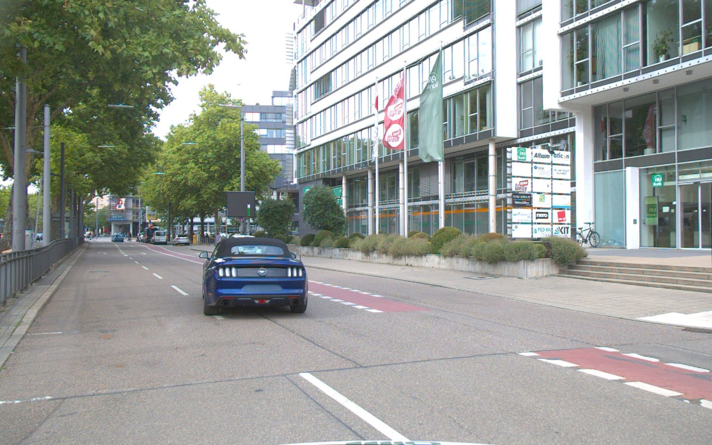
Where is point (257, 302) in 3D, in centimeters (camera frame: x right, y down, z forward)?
(-175, 133, 1001)

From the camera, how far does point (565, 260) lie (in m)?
19.7

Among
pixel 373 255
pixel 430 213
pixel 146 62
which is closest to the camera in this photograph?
pixel 146 62

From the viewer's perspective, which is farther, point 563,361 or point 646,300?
point 646,300

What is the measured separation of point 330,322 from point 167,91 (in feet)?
21.7

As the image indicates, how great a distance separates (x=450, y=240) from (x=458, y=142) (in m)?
14.4

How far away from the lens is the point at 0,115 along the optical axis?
3203 cm

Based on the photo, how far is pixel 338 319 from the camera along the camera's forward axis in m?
10.8

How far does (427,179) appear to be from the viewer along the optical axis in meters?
43.9

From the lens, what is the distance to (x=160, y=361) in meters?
7.22

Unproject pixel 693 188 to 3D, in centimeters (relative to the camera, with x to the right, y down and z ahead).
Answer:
(1594, -138, 2877)

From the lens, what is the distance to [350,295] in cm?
1549

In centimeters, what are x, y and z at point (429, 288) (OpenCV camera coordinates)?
(200, 194, 1754)

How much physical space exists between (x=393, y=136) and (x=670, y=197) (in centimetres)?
1336

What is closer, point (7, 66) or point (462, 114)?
point (7, 66)

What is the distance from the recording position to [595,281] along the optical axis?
17530mm

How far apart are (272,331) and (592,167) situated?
80.2ft

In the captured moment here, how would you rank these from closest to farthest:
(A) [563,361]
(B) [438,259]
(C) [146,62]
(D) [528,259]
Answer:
1. (A) [563,361]
2. (C) [146,62]
3. (D) [528,259]
4. (B) [438,259]

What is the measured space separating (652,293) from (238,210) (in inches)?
1626

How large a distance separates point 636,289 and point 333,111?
1690 inches

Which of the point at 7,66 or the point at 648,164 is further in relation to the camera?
the point at 648,164

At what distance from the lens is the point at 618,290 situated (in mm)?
15493

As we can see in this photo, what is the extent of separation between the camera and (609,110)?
99.7 ft
